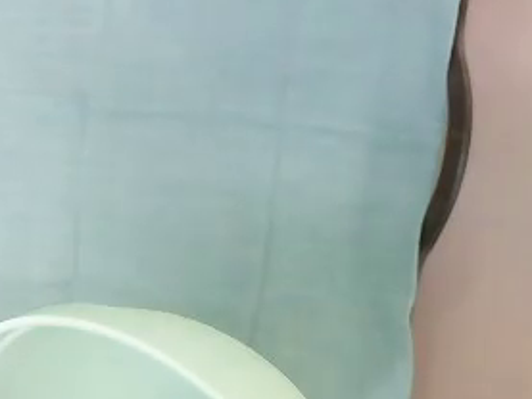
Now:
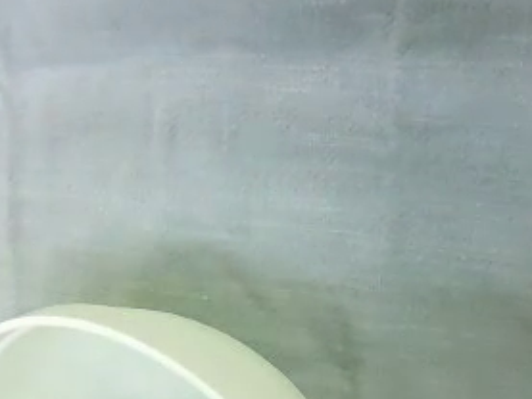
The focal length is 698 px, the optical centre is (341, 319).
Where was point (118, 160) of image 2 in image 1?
out of view
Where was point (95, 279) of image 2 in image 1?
[155, 16]
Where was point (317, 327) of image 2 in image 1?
[273, 31]
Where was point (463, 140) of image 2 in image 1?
out of view
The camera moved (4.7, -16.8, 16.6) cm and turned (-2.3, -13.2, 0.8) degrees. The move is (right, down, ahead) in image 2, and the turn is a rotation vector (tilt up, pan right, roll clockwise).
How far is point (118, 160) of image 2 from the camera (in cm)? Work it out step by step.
Match in image 1: out of view, so can't triangulate
Estimated depth: about 17.8 cm
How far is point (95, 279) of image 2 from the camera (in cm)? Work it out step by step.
Match in image 1: (155, 16)
Lens distortion: too large to triangulate
Estimated depth: about 18.9 cm
